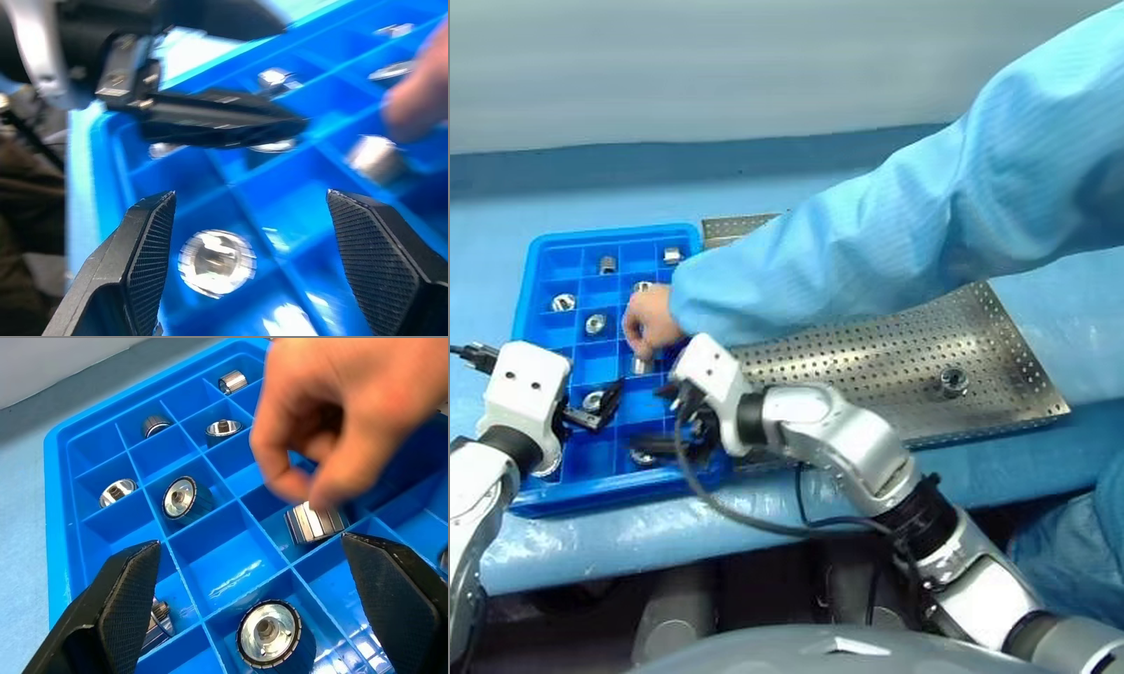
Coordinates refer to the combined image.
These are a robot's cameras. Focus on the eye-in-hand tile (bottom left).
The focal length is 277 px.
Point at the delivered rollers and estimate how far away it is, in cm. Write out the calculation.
Location: (183, 497)
Edge pixels: (164, 512), (206, 487)
Size in pixels = √((206 − 164)² + (512 − 487)²) = 49 px
Actual size ≈ 3.8 cm
Distance from the camera = focal length × actual size ÷ size in pixels = 277 × 3.8 ÷ 49 = 21.5 cm
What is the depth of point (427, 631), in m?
0.063
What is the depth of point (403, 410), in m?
0.094
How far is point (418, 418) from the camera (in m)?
0.096
